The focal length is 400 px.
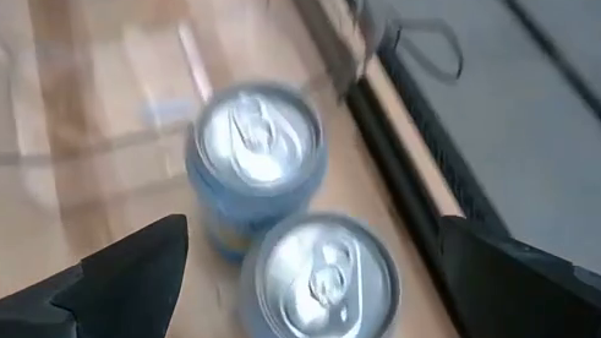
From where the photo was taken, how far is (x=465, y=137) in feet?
4.830

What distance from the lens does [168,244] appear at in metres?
0.088

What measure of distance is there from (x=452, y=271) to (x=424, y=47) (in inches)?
65.37

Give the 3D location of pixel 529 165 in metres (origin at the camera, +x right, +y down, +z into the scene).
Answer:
(0.820, -0.011, 1.469)

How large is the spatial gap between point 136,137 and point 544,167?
61.21 inches

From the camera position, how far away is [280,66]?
327 millimetres

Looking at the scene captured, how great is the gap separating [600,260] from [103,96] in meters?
1.603

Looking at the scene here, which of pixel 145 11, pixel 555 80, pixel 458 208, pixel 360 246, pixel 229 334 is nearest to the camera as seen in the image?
pixel 360 246

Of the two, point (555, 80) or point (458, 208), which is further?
point (555, 80)

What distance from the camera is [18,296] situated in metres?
0.059

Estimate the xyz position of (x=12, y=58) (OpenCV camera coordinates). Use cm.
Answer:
(-22.5, -8.7, 29.1)

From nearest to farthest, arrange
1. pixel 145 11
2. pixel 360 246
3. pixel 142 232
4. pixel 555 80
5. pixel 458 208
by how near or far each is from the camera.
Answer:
1. pixel 142 232
2. pixel 360 246
3. pixel 458 208
4. pixel 145 11
5. pixel 555 80

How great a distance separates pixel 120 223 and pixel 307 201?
0.154 m

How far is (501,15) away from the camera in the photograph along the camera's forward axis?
5.768 feet

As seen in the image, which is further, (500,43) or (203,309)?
(500,43)

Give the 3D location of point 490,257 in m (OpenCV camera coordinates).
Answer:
(0.040, 0.019, 0.087)

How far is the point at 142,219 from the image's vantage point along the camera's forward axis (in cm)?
26.0

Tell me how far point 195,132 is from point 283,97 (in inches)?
1.60

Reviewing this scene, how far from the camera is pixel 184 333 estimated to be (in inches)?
9.37

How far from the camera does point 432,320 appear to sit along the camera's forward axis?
26.5 cm

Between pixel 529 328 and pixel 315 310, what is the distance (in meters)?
0.070

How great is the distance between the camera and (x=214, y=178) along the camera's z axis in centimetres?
14.9

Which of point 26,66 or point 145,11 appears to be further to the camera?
point 145,11
